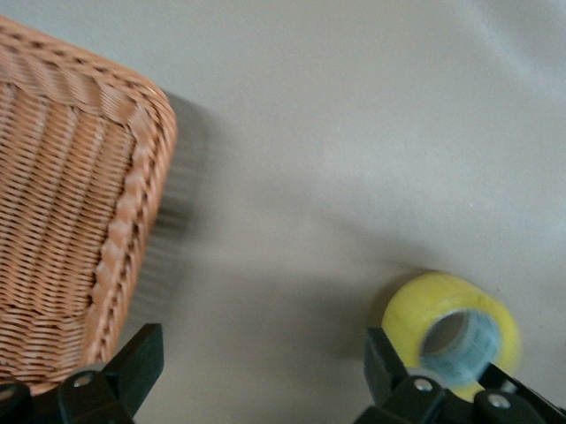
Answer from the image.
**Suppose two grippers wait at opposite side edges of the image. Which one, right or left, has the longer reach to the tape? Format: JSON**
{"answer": "left"}

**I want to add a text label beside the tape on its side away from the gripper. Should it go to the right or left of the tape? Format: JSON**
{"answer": "right"}

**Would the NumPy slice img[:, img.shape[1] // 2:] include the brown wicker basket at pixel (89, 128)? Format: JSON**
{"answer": "no"}

